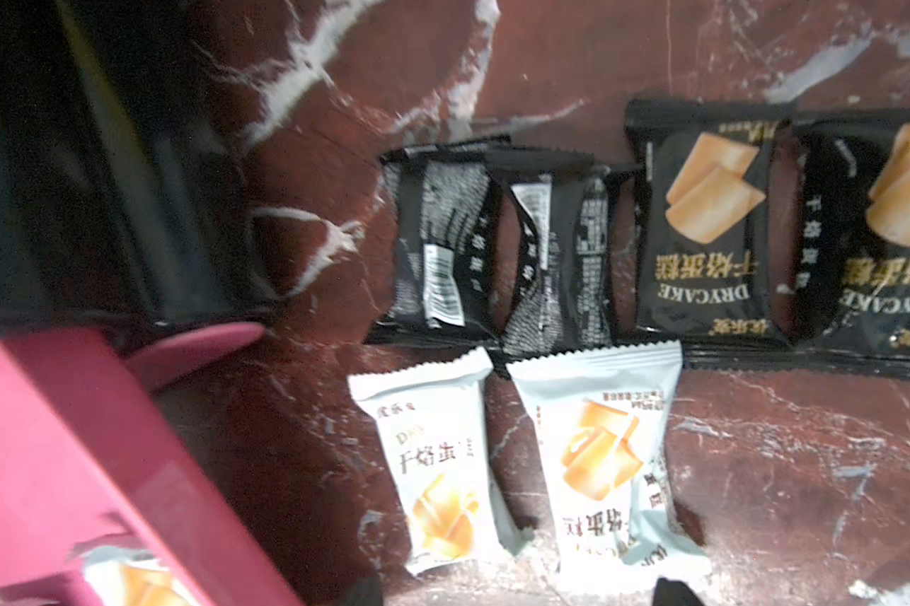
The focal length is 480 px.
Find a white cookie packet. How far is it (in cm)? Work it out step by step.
Pixel: (594, 397)
Edges: (593, 349), (625, 590)
Apparent size = √((625 - 593)² + (590 - 349)²) = 243 px
True size ≈ 8.1 cm
Depth = focal length × true size / apparent size = 480 × 8.1 / 243 = 16.0 cm
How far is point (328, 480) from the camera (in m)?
0.219
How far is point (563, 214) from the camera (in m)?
0.155
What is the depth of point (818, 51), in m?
0.158
